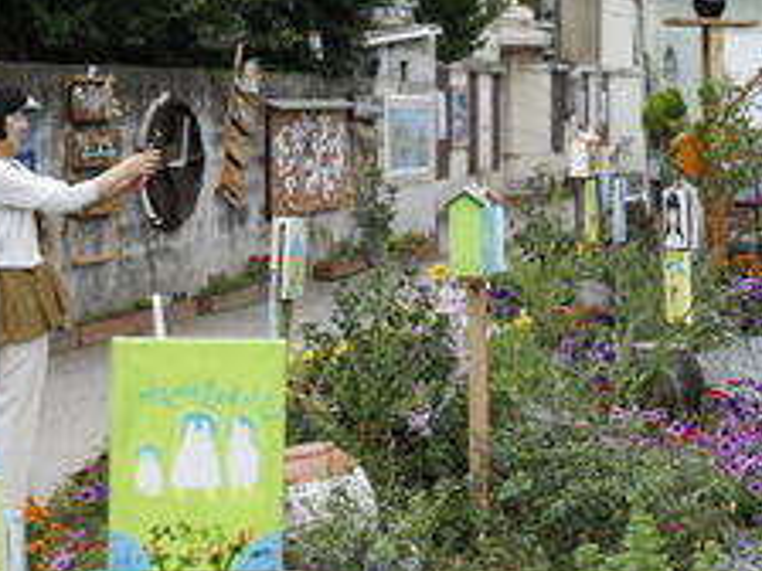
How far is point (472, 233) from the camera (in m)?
6.535
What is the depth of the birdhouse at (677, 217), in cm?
967.6
